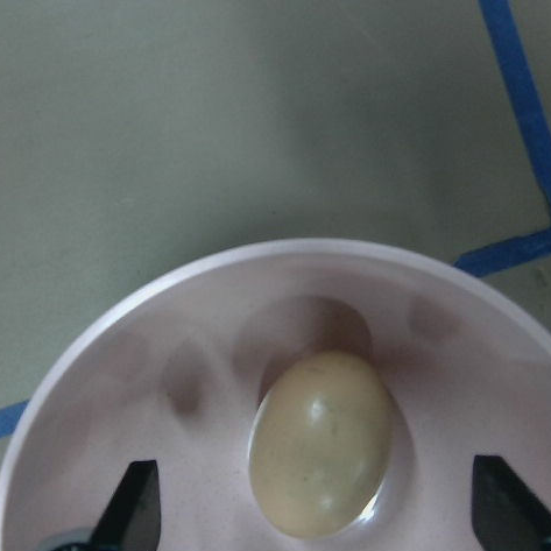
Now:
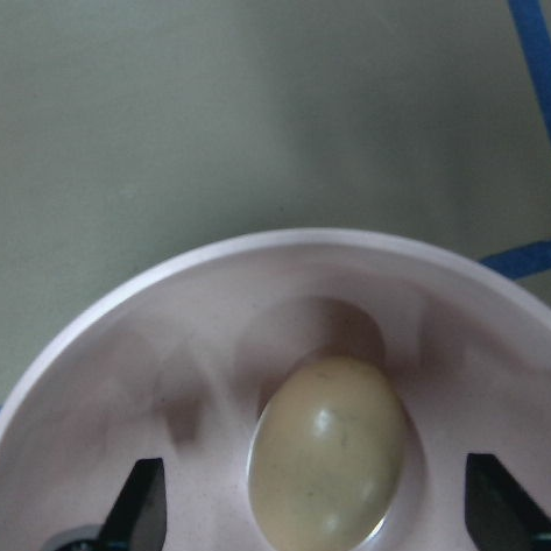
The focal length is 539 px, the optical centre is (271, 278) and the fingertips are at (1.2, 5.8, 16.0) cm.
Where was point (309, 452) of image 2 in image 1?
[303, 441]
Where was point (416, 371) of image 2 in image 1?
[402, 360]
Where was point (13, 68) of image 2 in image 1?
[15, 85]
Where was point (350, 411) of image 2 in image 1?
[339, 403]
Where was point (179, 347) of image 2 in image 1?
[183, 345]
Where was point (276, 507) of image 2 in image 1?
[275, 491]
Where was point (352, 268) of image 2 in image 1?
[340, 268]
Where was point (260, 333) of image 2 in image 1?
[258, 330]
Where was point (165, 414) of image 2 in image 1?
[171, 407]
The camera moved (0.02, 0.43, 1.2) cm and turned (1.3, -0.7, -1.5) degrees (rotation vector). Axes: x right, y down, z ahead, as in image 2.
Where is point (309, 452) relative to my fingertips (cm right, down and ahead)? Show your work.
Match in image 1: (303, 441)
Lens distortion: small
Corrected for the turn = (303, 441) rotated by (-1.3, 0.7, 1.5) degrees = (305, 455)
Disparity in x = 305 - 309 = -4 px, too small to triangulate
Depth ≈ 14.4 cm
Right of the camera = (x - centre x) × depth / focal length = (309 - 271) × 14.4 / 539 = 1.0 cm
Down from the camera = (y - centre y) × depth / focal length = (452 - 278) × 14.4 / 539 = 4.6 cm
From the fingertips = (right, down, depth) - fingertips = (1.0, 4.6, 14.4) - (1.2, 5.8, 16.0) = (-0.2, -1.2, -1.6) cm
Between the fingers? maybe
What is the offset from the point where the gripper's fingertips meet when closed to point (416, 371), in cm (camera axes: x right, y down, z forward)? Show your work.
Match in image 1: (402, 360)
Lens distortion: small
Corrected for the turn = (402, 360) rotated by (-1.3, 0.7, 1.5) degrees = (407, 376)
Disparity in x = 407 - 416 = -9 px, too small to triangulate
Depth ≈ 16.5 cm
Right of the camera = (x - centre x) × depth / focal length = (416 - 271) × 16.5 / 539 = 4.4 cm
Down from the camera = (y - centre y) × depth / focal length = (371 - 278) × 16.5 / 539 = 2.8 cm
From the fingertips = (right, down, depth) - fingertips = (4.4, 2.8, 16.5) - (1.2, 5.8, 16.0) = (3.2, -3.0, 0.5) cm
Between the fingers? no
